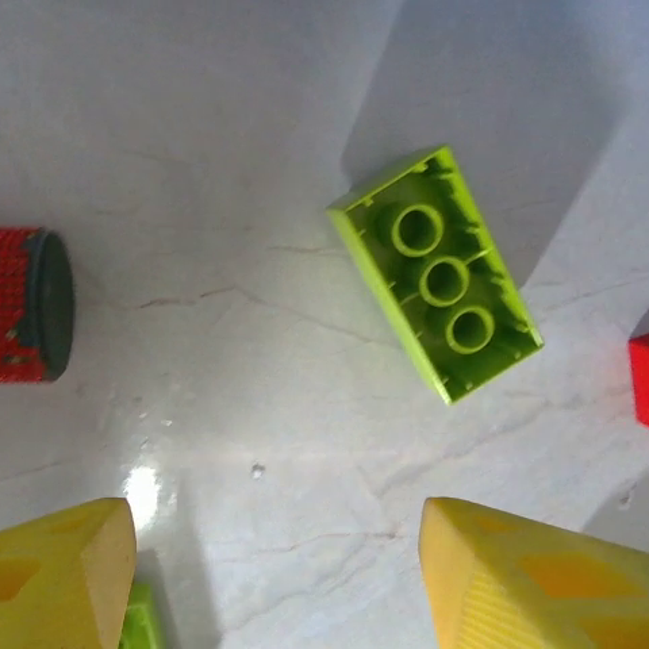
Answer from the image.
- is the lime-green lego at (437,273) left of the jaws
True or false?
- false
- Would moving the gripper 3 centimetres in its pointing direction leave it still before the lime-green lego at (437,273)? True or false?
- true
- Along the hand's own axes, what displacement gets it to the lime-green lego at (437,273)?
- 4.5 centimetres right, then 2.1 centimetres up, then 6.9 centimetres forward
